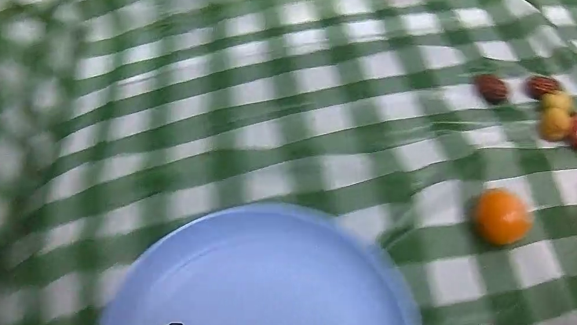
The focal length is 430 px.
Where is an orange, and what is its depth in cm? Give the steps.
Position in the image: (500, 215)
Edge pixels: (487, 189), (513, 242)
Apparent size = √((513 − 487)² + (242 − 189)²) = 59 px
True size ≈ 4.1 cm
Distance = focal length × true size ÷ apparent size = 430 × 4.1 ÷ 59 = 29.9 cm
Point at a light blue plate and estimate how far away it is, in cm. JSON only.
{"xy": [300, 319], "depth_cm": 26.6}
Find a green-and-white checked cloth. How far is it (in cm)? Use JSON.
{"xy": [185, 28], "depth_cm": 44.4}
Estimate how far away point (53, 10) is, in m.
0.357
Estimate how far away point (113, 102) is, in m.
0.396
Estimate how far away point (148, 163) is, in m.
0.346
